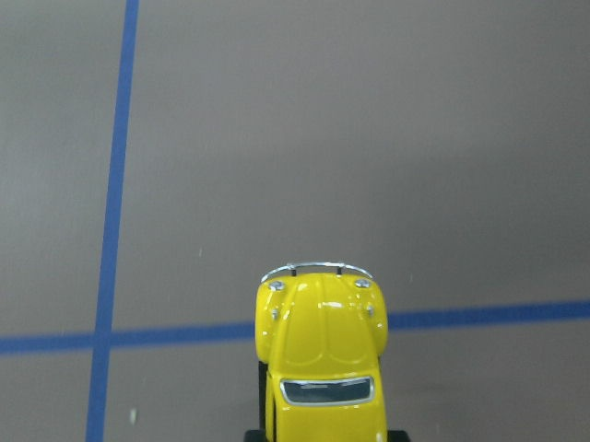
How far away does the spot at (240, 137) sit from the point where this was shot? about 28.0 cm
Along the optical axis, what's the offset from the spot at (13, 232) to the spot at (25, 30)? about 4.8 cm
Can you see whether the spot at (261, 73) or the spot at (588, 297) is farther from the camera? the spot at (261, 73)
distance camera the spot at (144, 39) about 30.8 cm
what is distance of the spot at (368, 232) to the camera about 25.5 cm
